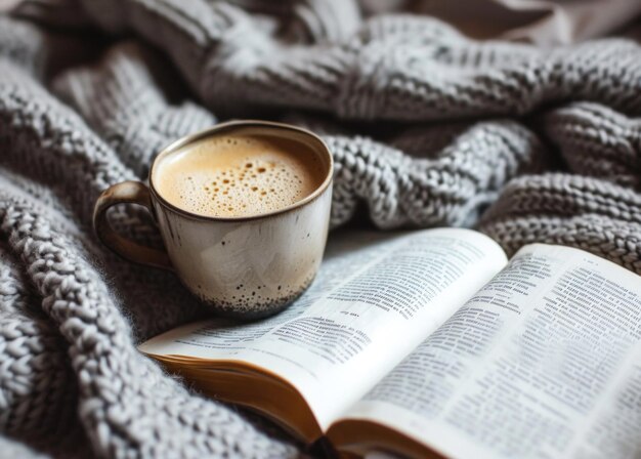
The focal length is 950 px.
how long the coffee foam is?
80 mm
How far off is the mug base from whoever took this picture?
466 mm
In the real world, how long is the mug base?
50 mm
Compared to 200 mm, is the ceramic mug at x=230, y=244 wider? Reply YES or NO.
NO
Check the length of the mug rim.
91 mm
